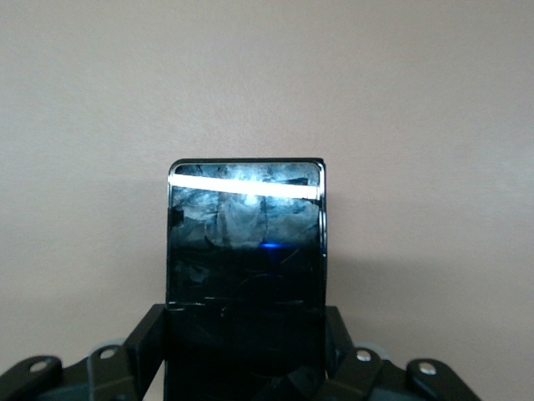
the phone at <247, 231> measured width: 7cm
